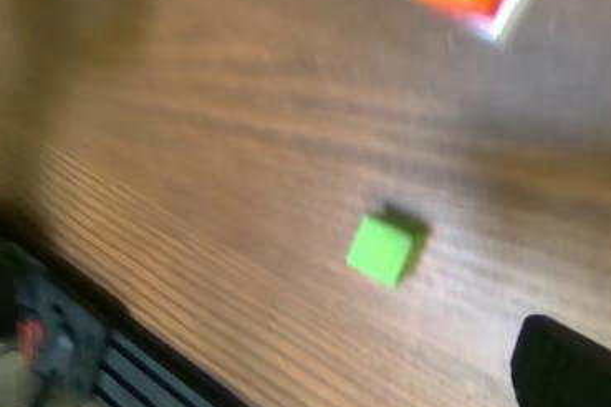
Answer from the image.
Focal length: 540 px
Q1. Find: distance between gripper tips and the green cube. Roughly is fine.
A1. 16 cm from the fingertips.

